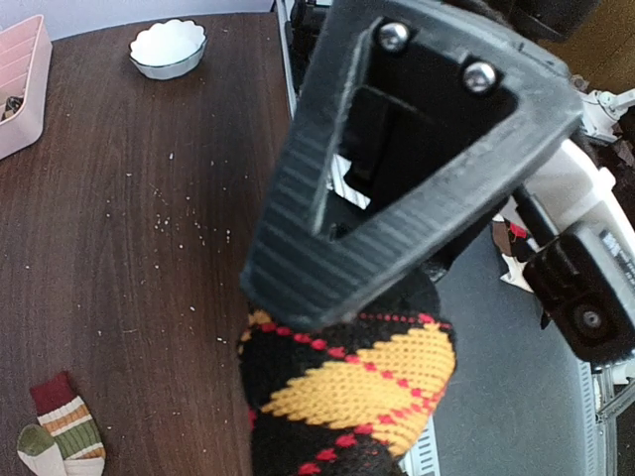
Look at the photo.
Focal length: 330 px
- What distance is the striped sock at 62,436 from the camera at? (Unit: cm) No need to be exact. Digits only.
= 29
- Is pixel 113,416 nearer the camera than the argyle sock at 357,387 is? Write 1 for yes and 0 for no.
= 0
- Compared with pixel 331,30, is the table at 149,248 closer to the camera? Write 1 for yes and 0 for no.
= 0
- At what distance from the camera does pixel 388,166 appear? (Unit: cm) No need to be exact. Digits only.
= 10
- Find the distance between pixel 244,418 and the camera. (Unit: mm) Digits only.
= 359
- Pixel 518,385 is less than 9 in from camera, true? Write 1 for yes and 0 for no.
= 0
